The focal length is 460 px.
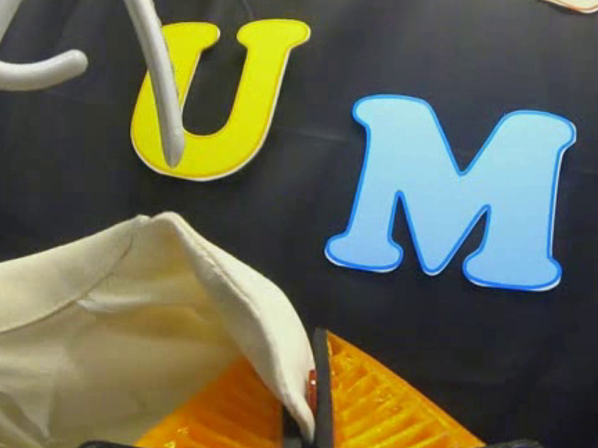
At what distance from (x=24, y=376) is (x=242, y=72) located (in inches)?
24.97

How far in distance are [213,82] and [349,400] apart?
0.684 m

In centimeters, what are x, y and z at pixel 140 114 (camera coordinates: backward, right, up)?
(-73.1, -28.4, 21.3)

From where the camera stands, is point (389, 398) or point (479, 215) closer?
point (389, 398)

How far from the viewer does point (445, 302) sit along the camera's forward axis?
0.632 metres

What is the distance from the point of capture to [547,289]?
1.969 ft

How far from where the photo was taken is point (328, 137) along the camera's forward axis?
0.659m

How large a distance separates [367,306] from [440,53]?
46.6cm

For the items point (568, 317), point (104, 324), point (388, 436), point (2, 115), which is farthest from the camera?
point (2, 115)

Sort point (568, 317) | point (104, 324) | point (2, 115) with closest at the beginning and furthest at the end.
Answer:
1. point (104, 324)
2. point (568, 317)
3. point (2, 115)

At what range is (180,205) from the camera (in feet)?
2.278

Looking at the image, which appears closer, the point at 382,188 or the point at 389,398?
the point at 389,398

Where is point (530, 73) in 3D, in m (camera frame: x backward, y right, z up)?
(-0.614, 0.382, 0.263)

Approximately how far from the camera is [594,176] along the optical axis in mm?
589

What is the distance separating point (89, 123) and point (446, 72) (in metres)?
0.645

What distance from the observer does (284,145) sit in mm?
670

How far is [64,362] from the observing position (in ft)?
0.555

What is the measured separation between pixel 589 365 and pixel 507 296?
0.221 metres

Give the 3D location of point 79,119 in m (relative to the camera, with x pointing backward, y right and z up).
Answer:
(-0.752, -0.422, 0.210)

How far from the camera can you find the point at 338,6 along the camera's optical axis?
669 millimetres

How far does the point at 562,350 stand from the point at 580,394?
0.117 meters

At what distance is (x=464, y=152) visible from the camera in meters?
0.628

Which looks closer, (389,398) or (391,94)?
(389,398)
